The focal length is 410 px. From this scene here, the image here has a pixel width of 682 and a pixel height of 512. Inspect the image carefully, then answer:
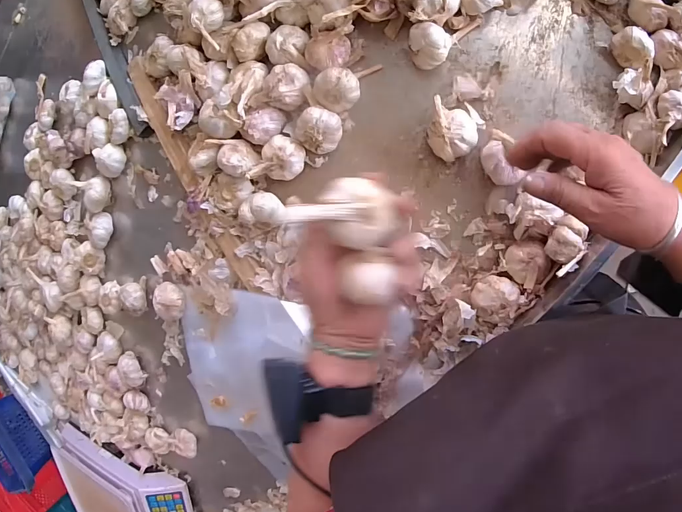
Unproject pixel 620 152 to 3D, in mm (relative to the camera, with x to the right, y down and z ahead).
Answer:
(175, -66, 207)

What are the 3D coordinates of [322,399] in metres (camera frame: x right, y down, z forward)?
(-0.019, 0.119, 0.325)

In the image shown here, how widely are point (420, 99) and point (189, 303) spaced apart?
1.317 feet

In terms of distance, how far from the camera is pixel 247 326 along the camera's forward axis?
0.497m

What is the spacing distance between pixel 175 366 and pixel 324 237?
427 millimetres

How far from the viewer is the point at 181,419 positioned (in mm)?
629

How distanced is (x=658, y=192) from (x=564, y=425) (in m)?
0.158

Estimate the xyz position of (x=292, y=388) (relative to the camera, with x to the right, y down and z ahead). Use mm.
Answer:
(-43, 107, 316)

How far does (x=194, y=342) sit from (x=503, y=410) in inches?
17.88

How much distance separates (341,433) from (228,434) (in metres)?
0.360

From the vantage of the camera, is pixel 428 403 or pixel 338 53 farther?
pixel 338 53

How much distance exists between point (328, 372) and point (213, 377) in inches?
11.28

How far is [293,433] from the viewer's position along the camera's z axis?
312mm

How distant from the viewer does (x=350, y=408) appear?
340 millimetres

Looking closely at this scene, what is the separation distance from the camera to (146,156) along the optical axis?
1.824 ft

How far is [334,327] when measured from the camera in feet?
1.085

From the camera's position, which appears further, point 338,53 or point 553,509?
point 338,53

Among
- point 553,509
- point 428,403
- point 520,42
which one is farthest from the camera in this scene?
point 520,42

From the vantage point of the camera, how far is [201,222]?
51.0cm

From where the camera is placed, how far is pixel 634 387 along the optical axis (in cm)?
16.4

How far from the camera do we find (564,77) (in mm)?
372

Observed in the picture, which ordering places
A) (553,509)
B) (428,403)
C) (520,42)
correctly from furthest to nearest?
(520,42) → (428,403) → (553,509)
